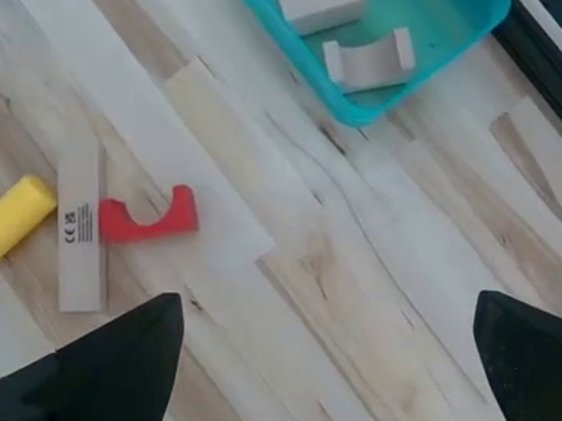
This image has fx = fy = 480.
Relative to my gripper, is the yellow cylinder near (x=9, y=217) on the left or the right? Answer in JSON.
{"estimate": "left"}

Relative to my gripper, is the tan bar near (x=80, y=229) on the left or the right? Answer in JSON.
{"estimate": "left"}

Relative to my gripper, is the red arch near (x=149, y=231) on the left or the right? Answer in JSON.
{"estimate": "left"}

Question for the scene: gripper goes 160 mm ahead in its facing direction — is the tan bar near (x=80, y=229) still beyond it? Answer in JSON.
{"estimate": true}

